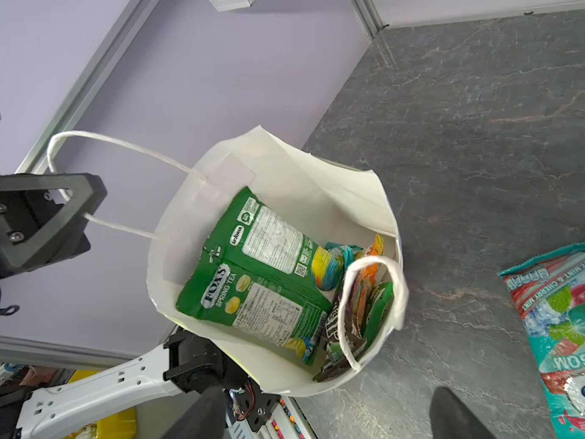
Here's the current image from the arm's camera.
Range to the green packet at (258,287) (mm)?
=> 298 mm
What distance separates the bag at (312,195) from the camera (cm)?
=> 33.5 cm
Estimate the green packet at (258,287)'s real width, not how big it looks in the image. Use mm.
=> 149 mm
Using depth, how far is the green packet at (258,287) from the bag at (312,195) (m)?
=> 0.116 m
